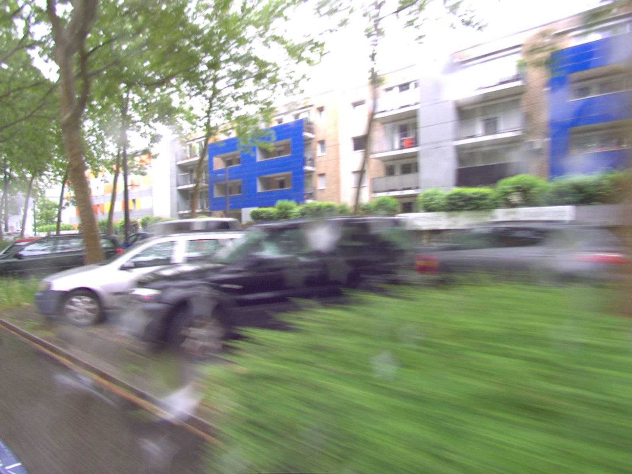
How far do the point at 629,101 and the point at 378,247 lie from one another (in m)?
2.86

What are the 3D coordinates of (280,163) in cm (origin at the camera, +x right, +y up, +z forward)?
(-314, 622, 3426)

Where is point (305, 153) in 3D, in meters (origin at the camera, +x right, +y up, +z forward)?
(-0.88, 6.76, 32.90)

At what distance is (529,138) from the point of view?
77.6 feet

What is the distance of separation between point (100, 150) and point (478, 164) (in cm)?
3186

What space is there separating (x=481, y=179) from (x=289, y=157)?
16929 mm

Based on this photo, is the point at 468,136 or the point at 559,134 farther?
the point at 468,136

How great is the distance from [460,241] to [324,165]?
2654cm

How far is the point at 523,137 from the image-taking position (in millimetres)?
24206

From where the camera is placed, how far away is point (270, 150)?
34.9m

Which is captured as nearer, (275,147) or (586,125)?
(586,125)

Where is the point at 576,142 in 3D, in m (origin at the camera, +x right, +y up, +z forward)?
(13.51, 4.76, 21.26)

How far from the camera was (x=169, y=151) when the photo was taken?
52.2 meters

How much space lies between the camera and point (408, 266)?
5.71 metres

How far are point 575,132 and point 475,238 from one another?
19853 millimetres

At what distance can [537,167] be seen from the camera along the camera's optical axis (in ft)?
65.0

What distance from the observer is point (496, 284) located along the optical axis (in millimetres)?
7398

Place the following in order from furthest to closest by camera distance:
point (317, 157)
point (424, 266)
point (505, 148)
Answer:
point (317, 157) > point (505, 148) > point (424, 266)

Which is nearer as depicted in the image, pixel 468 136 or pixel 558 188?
pixel 558 188

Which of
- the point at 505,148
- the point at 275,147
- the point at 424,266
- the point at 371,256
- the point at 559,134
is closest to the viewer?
the point at 371,256

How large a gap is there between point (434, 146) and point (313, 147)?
11392 mm

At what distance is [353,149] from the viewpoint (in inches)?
1286

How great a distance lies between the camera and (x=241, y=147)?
3966 centimetres
